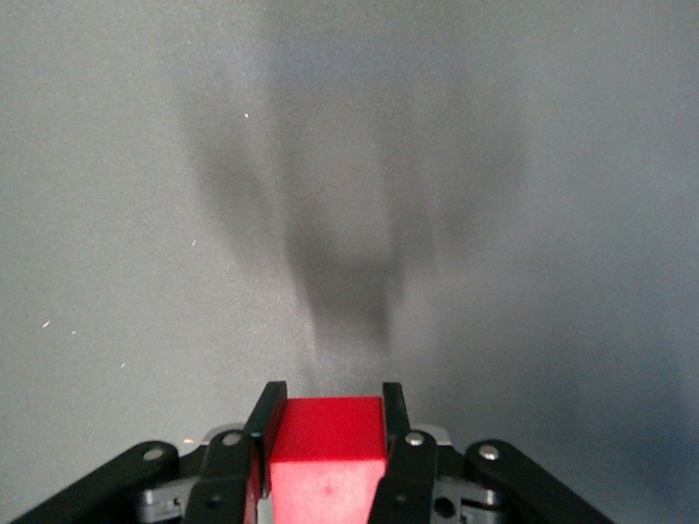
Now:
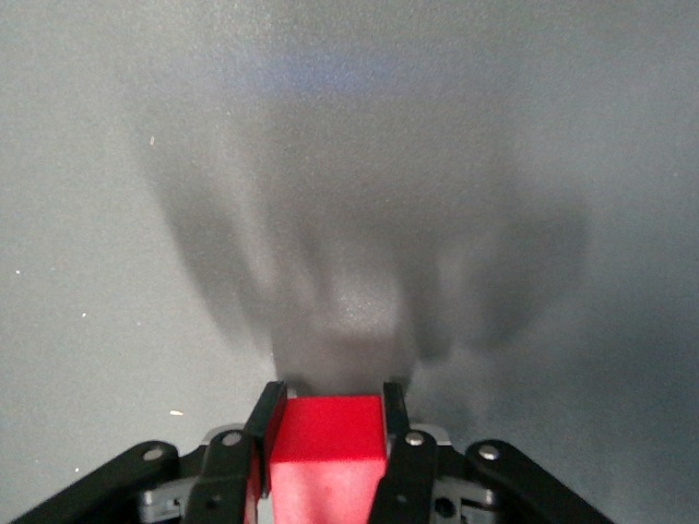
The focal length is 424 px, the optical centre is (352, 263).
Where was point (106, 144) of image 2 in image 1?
[157, 244]
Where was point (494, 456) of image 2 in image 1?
on the gripper
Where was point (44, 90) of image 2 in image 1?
[116, 206]
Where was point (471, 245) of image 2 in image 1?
[414, 320]
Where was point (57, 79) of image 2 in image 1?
[127, 199]
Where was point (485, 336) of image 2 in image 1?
[423, 382]
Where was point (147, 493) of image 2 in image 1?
on the gripper
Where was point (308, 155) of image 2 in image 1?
[305, 258]
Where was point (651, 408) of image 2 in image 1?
[536, 432]
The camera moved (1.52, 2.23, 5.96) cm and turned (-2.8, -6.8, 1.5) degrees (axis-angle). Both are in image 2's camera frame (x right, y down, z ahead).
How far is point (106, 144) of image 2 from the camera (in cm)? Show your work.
In image 1: (157, 244)
Lens distortion: small
Corrected for the turn = (157, 244) rotated by (2.8, 6.8, -1.5) degrees = (214, 229)
Disparity in x = 214 − 106 = 108 px
Pixels from centre = 214 − 352 = -138 px
Depth = (focal length × move right − pixels from centre × move ahead) / disparity = (424 × 1.52 − (-138) × 5.96) / 108 = (644.48 − (-822.48)) / 108 = 1466.96 / 108 = 13.6 cm
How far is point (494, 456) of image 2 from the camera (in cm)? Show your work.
In image 1: it moves with the camera, so can't triangulate
Depth by eye ≈ 10.5 cm
